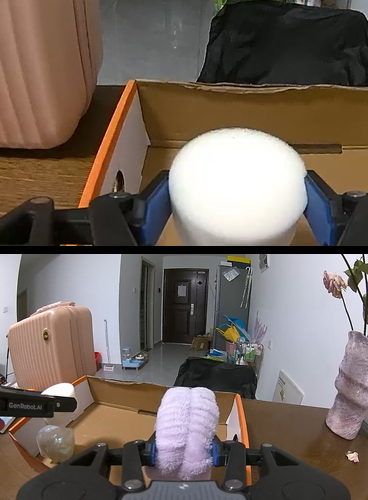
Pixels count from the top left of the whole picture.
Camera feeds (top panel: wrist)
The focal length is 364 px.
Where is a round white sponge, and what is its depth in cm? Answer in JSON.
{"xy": [236, 193], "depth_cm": 12.1}
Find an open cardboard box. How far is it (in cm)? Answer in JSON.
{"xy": [290, 114], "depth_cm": 31.7}
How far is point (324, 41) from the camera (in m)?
1.074
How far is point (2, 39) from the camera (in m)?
0.231
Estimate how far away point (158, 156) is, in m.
0.315
